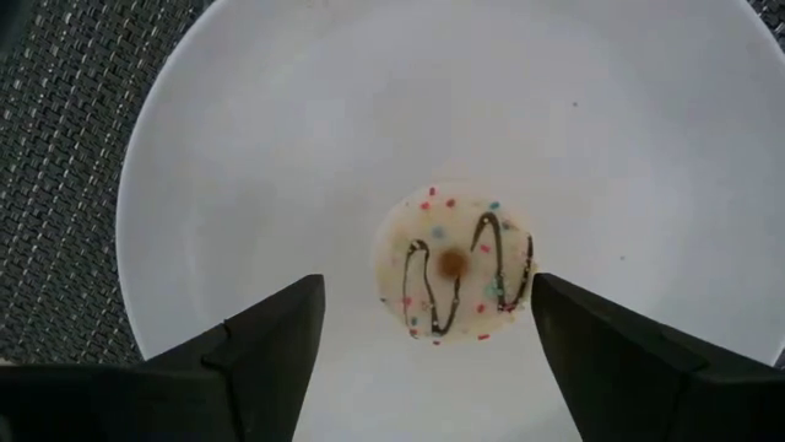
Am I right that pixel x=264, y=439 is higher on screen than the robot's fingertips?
no
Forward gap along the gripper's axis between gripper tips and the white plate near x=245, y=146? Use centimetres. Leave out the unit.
1.6
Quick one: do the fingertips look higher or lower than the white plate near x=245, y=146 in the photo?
lower
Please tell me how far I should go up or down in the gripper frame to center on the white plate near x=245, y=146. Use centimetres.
up: 3.8
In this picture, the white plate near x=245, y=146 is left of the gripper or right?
left
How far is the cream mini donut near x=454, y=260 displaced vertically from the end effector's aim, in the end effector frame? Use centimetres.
up: 1.0
